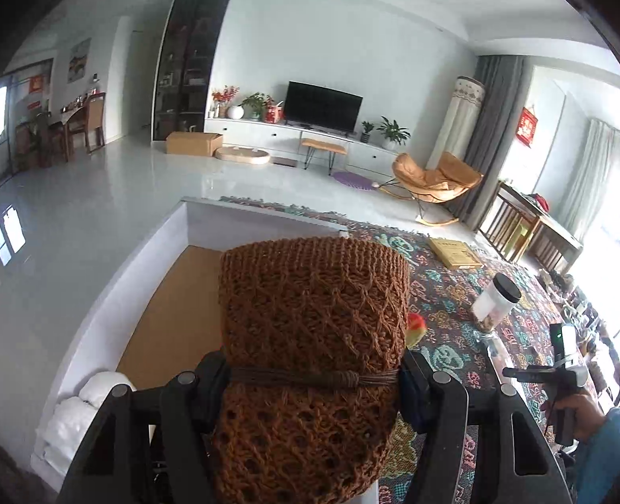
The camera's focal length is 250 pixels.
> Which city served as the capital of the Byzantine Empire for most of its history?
Constantinople was the capital of the Byzantine Empire for most of its history.
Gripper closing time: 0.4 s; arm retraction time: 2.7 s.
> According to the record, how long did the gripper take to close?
0.4 s
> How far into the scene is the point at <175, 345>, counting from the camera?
around 0.288 metres
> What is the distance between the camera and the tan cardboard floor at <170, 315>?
around 0.324 metres
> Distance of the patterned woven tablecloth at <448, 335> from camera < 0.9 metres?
yes
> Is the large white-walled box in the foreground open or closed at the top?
Open
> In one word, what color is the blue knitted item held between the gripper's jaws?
Brown
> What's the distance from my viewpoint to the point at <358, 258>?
around 0.085 metres
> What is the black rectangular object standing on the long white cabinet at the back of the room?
A television
